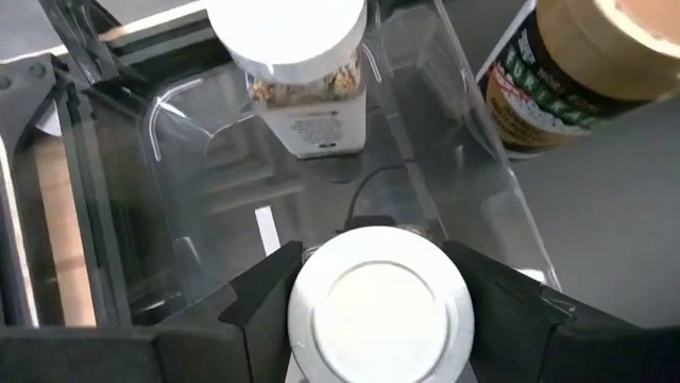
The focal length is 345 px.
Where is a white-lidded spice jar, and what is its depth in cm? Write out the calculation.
Pixel: (379, 304)
Endpoints: (288, 304), (472, 304)
Apparent span = 472 - 288 = 184 px
Actual span ~ 4.4 cm
Distance = focal length * actual span / apparent span = 345 * 4.4 / 184 = 8.3 cm
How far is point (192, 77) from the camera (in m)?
0.21
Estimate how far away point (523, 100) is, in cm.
13.6
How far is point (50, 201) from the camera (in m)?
0.21
